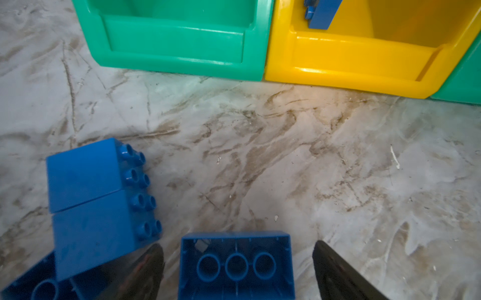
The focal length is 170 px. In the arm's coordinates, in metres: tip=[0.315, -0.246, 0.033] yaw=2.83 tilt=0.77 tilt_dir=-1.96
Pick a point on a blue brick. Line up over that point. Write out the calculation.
Blue brick: at (238, 266)
Going straight down, the gripper lands at: (237, 251)
Error right in the picture ~ 0.000 m
Error up in the picture ~ -0.007 m
Picture right, in the arm's axes = (cos(yaw), sin(yaw)) = (cos(2.83), sin(2.83)) = (-0.952, 0.307)
Picture up, in the arm's axes = (-sin(yaw), cos(yaw)) = (-0.307, -0.952)
Move = error right * picture right + error up * picture up = 0.000 * (-0.952, 0.307) + (-0.007) * (-0.307, -0.952) = (0.002, 0.007) m
Goal = tip + move = (0.315, -0.246) + (0.002, 0.007) = (0.317, -0.239) m
Length of the move = sqrt(0.002**2 + 0.007**2) = 0.007 m
Already lined up (within 0.02 m)? 0.007 < 0.02, so yes
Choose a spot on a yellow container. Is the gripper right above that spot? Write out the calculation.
Yellow container: at (391, 47)
Going straight down, the gripper lands at: (237, 251)
Error right in the picture ~ 0.095 m
Error up in the picture ~ 0.114 m
Picture right, in the arm's axes = (cos(yaw), sin(yaw)) = (cos(2.83), sin(2.83)) = (-0.952, 0.307)
Picture up, in the arm's axes = (-sin(yaw), cos(yaw)) = (-0.307, -0.952)
Move = error right * picture right + error up * picture up = 0.095 * (-0.952, 0.307) + 0.114 * (-0.307, -0.952) = (-0.125, -0.079) m
Goal = tip + move = (0.315, -0.246) + (-0.125, -0.079) = (0.190, -0.325) m
Length of the move = sqrt((-0.125)**2 + (-0.079)**2) = 0.148 m
Lined up (within 0.02 m)? 0.148 >= 0.02, so no
